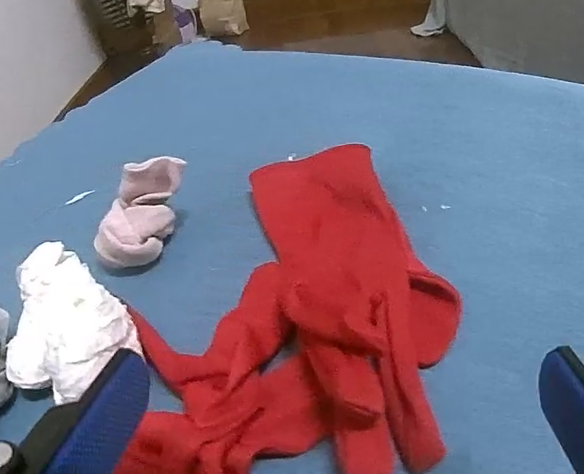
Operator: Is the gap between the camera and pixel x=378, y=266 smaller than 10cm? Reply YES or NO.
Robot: NO
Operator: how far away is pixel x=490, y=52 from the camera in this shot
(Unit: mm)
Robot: 1413mm
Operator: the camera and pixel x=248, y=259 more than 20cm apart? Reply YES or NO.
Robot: YES
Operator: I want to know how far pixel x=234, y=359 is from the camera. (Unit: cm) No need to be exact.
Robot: 18cm
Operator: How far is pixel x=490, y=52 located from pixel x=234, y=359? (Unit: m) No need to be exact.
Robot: 1.54m
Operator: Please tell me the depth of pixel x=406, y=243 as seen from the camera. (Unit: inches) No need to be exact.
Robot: 9in
